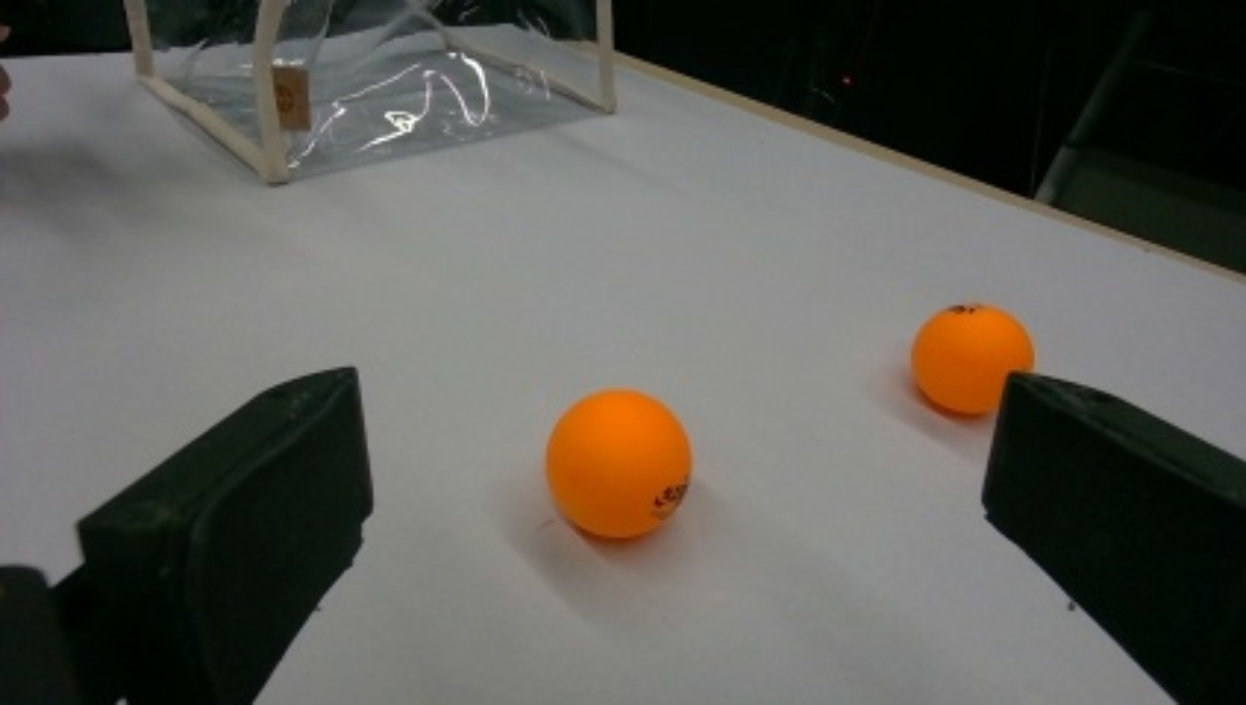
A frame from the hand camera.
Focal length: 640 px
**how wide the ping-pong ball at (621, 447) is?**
Approximately 3.8 cm.

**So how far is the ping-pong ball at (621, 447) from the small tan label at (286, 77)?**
About 29.1 cm apart.

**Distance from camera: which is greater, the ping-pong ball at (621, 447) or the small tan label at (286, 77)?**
The small tan label lies farther out.

